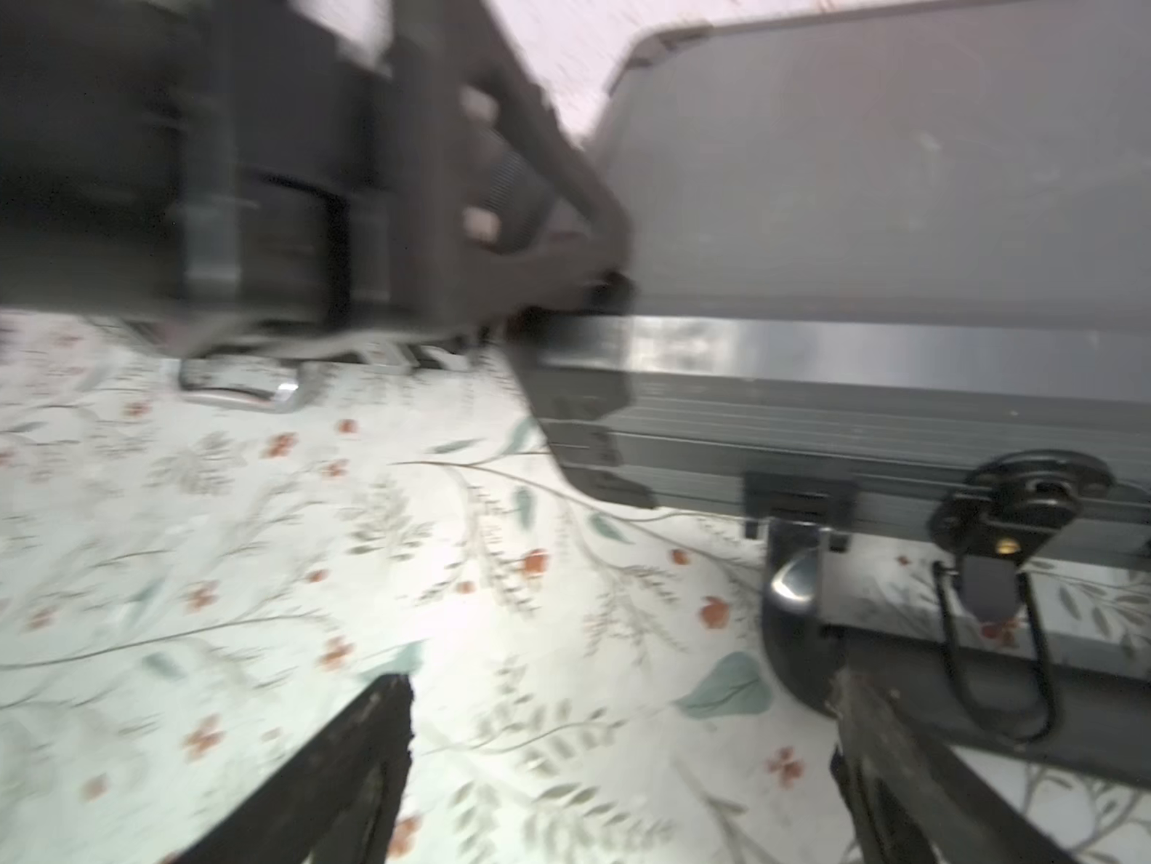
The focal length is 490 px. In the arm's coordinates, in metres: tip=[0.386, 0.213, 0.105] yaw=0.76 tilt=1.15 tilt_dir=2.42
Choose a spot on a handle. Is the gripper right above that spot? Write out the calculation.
Handle: pixel (1109, 726)
Going straight down, the gripper lands at: (674, 767)
Gap right in the image ~ 0.122 m
Gap up in the image ~ 0.005 m
Image right, in the arm's axes = (cos(yaw), sin(yaw)) = (cos(0.76), sin(0.76)) = (0.725, 0.689)
Image up, in the arm's axes = (-sin(yaw), cos(yaw)) = (-0.689, 0.725)
Move = gap right * image right + gap up * image up = 0.122 * (0.725, 0.689) + 0.005 * (-0.689, 0.725) = (0.085, 0.088) m
New position = tip + move = (0.386, 0.213) + (0.085, 0.088) = (0.471, 0.301) m
Length of the move = sqrt(0.085**2 + 0.088**2) = 0.122 m
Lined up (within 0.02 m)? 0.122 >= 0.02, so no
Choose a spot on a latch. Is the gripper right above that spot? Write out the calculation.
Latch: pixel (1026, 507)
Going straight down, the gripper lands at: (674, 767)
Gap right in the image ~ 0.104 m
Gap up in the image ~ 0.049 m
Image right, in the arm's axes = (cos(yaw), sin(yaw)) = (cos(0.76), sin(0.76)) = (0.725, 0.689)
Image up, in the arm's axes = (-sin(yaw), cos(yaw)) = (-0.689, 0.725)
Move = gap right * image right + gap up * image up = 0.104 * (0.725, 0.689) + 0.049 * (-0.689, 0.725) = (0.042, 0.107) m
New position = tip + move = (0.386, 0.213) + (0.042, 0.107) = (0.428, 0.320) m
Length of the move = sqrt(0.042**2 + 0.107**2) = 0.115 m
Lined up (within 0.02 m)? 0.115 >= 0.02, so no
